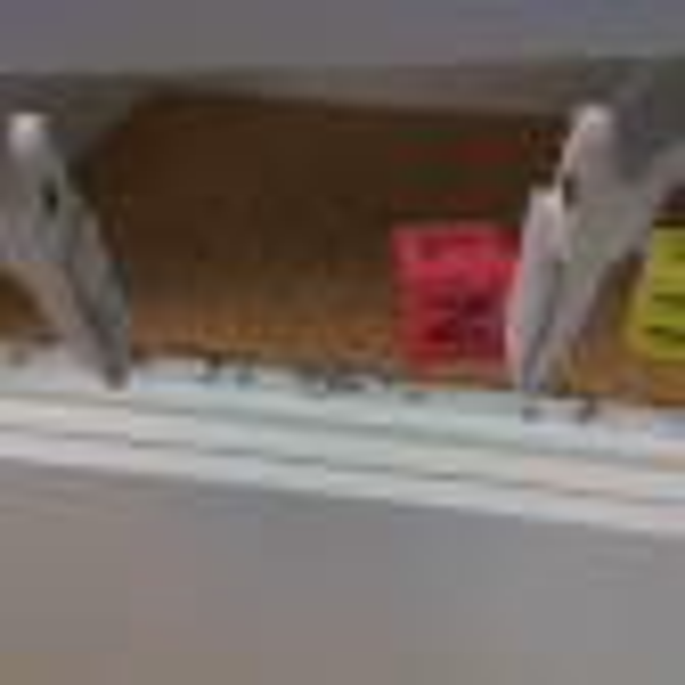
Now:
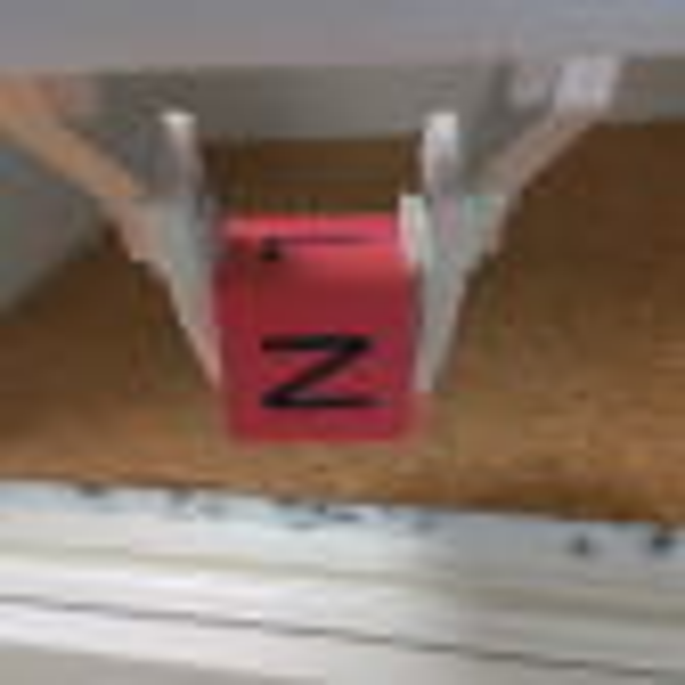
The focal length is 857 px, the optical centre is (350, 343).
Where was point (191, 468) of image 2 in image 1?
[246, 350]
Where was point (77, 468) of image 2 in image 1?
[149, 344]
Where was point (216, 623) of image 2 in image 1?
[279, 458]
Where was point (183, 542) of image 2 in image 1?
[239, 405]
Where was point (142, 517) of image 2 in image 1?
[201, 386]
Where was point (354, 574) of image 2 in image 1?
[379, 431]
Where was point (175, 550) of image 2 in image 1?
[234, 410]
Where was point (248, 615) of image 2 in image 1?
[303, 454]
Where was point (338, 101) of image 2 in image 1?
[302, 73]
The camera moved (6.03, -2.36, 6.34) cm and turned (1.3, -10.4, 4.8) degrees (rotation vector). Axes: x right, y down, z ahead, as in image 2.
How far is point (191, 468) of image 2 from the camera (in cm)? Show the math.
Same point in image 1: (246, 350)
Lens distortion: small
Corrected for the turn = (246, 350) rotated by (-1.3, 10.4, -4.8) degrees = (404, 372)
Parallax in x = 404 - 191 = 213 px
Pixels from centre = 404 - 350 = 54 px
Depth = (focal length * move right - pixels from centre * move ahead) / parallax = (857 * 6.03 - 54 * 6.34) / 213 = (5167.71 - 342.36) / 213 = 4825.35 / 213 = 22.7 cm
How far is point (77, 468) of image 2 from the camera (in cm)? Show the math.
Same point in image 1: (149, 344)
Lens distortion: small
Corrected for the turn = (149, 344) rotated by (-1.3, 10.4, -4.8) degrees = (309, 373)
Parallax in x = 309 - 77 = 232 px
Pixels from centre = 309 - 350 = -41 px
Depth = (focal length * move right - pixels from centre * move ahead) / parallax = (857 * 6.03 - (-41) * 6.34) / 232 = (5167.71 - (-259.94)) / 232 = 5427.65 / 232 = 23.4 cm
